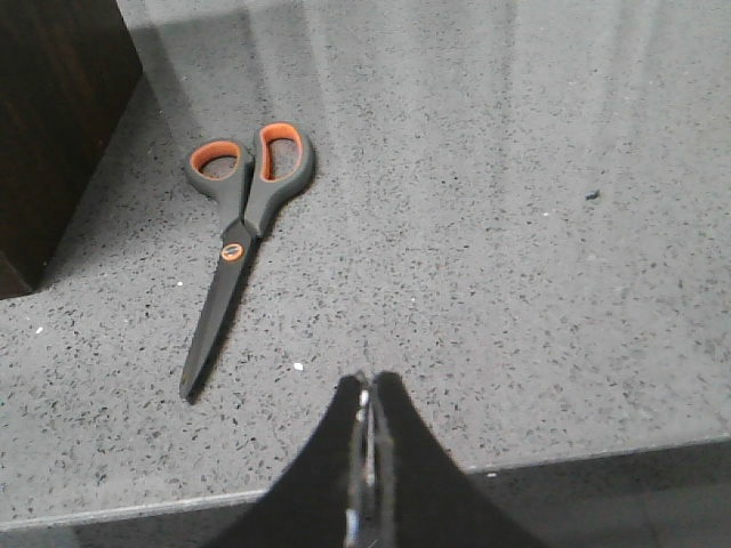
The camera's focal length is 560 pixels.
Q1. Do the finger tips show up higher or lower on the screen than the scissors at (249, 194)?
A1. Lower.

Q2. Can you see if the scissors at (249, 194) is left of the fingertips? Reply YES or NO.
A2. YES.

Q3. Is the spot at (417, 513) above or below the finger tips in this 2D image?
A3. Below.

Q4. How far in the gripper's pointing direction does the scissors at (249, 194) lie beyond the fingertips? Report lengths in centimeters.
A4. Roughly 20.8 cm.

